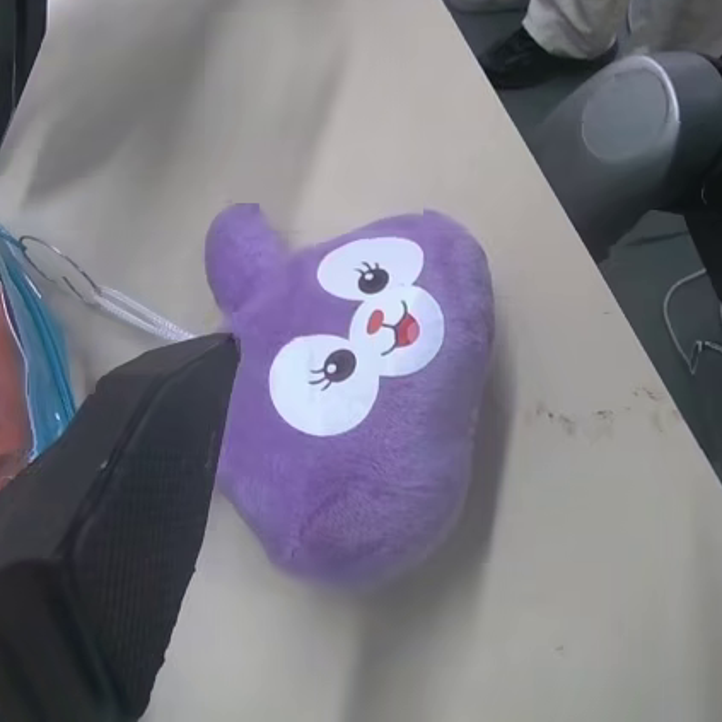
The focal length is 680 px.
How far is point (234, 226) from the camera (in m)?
0.203
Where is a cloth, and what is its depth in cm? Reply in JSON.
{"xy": [693, 9], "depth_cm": 95.6}
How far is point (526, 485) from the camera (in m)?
0.167
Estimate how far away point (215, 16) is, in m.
0.264
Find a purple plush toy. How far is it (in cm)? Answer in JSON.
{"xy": [364, 328], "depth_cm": 16.8}
